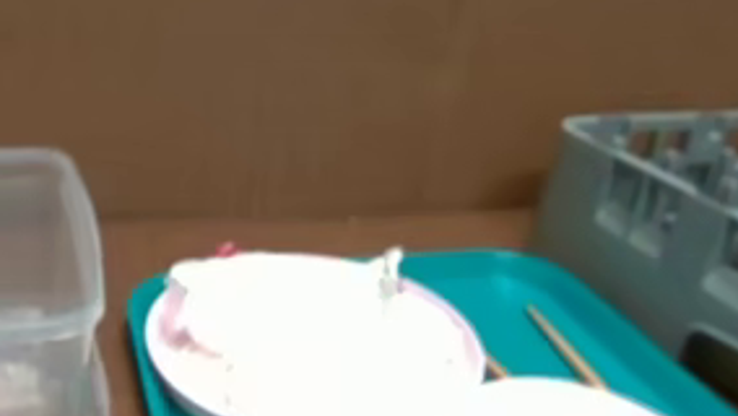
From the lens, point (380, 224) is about 26.8 inches away.
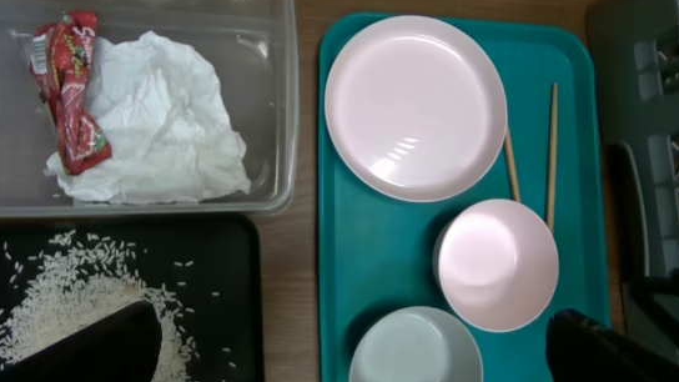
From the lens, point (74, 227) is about 14.2 inches away.
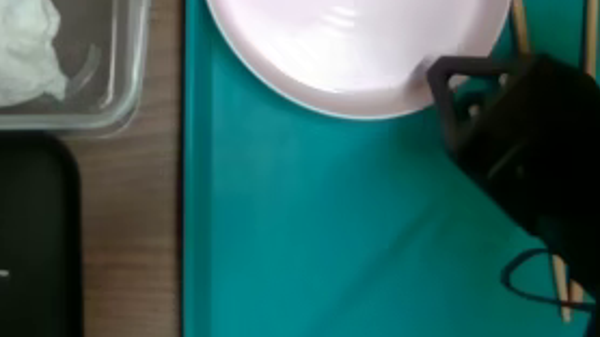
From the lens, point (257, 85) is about 15.7 inches away.
